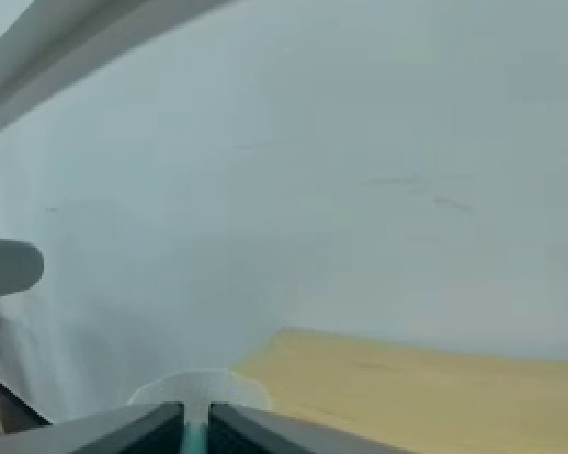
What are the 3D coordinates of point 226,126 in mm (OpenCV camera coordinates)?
(-91, -171, 542)

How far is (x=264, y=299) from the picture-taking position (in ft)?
1.825

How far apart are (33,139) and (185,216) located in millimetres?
627

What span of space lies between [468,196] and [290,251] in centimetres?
26.3

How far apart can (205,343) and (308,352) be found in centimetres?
24.0

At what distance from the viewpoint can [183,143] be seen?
1.903ft

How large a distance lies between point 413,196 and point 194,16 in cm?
48.0

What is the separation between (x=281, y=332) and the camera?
54.1 centimetres

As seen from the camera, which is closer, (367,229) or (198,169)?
(367,229)

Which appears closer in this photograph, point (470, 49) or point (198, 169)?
point (470, 49)

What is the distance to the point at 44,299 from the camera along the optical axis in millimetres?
866

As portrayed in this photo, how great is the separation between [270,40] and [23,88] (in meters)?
0.845

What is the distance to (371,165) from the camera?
1.534ft

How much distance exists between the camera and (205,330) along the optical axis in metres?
0.615

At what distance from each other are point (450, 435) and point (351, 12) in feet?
1.760

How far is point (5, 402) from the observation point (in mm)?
1247

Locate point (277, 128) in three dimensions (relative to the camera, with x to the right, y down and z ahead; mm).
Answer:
(-7, -153, 510)

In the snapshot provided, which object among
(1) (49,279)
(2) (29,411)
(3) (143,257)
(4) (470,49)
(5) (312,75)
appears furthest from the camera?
(2) (29,411)

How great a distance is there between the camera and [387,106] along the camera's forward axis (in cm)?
44.9

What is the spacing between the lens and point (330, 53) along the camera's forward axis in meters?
0.466

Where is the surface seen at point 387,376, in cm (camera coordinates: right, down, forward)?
(13.8, 18.8, 41.1)

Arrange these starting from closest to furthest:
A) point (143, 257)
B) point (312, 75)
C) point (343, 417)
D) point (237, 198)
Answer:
1. point (343, 417)
2. point (312, 75)
3. point (237, 198)
4. point (143, 257)

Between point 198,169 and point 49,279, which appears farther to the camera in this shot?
point 49,279
